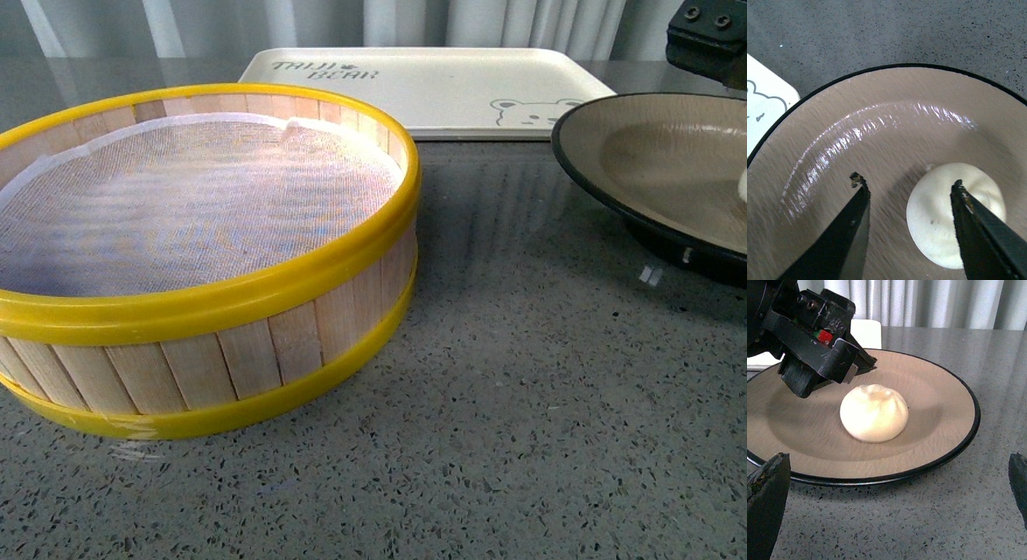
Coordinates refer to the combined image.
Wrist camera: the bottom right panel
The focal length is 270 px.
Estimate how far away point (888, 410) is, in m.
0.212
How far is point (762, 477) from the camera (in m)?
0.081
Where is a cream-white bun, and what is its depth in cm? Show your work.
Pixel: (874, 413)
Opposite edges: (840, 413), (908, 413)
Span in pixels = 908 - 840 = 68 px
Physical span: about 5.8 cm
Distance = focal length * physical span / span in pixels = 270 * 5.8 / 68 = 23.0 cm
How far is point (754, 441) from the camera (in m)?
0.195
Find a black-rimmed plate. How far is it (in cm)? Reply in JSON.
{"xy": [939, 404], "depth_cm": 26.1}
